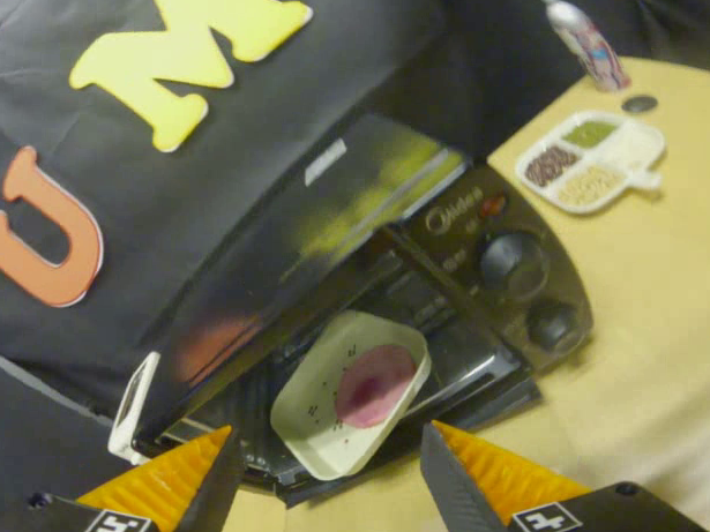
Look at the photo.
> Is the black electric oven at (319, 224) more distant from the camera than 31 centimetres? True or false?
False
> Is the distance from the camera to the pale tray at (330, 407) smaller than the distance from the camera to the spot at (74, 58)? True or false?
True
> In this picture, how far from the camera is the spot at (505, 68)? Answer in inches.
20.3 inches
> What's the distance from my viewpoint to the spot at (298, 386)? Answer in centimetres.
33.3 centimetres
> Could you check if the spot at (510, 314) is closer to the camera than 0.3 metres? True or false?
True
